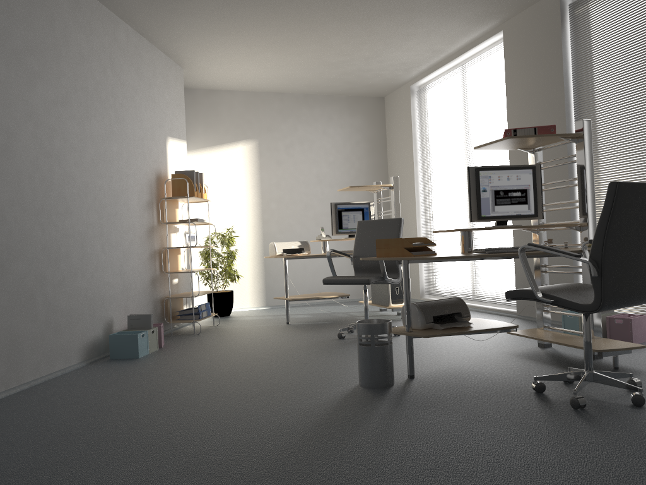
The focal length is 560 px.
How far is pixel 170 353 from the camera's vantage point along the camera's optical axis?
457 cm

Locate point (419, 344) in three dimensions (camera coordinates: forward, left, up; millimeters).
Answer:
(4466, -773, -813)

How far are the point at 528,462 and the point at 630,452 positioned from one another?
15.8 inches

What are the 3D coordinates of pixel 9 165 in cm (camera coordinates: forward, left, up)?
(356, 200, 49)

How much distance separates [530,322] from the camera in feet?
17.5

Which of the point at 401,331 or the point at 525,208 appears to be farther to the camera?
the point at 525,208

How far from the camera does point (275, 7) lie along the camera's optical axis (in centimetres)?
504

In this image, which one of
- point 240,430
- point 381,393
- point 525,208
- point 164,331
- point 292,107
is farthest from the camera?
point 292,107

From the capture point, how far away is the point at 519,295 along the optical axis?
2.91 m

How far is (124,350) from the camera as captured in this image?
14.6 ft

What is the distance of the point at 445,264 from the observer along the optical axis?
23.9 feet

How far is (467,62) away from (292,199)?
2904mm

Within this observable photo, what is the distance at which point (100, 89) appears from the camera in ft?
15.5

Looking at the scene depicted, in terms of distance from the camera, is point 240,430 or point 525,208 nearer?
point 240,430

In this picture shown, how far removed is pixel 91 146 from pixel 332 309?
3677mm

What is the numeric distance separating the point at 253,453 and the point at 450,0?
4.39 m

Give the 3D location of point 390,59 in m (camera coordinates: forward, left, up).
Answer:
(6.62, -0.80, 2.17)

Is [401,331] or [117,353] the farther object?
[117,353]

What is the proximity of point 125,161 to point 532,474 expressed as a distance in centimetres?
433

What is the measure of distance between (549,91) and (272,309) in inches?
171

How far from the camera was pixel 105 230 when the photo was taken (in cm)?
469

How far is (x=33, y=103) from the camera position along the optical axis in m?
3.83

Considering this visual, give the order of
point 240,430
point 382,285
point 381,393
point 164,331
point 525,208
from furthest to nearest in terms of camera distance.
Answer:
1. point 382,285
2. point 164,331
3. point 525,208
4. point 381,393
5. point 240,430
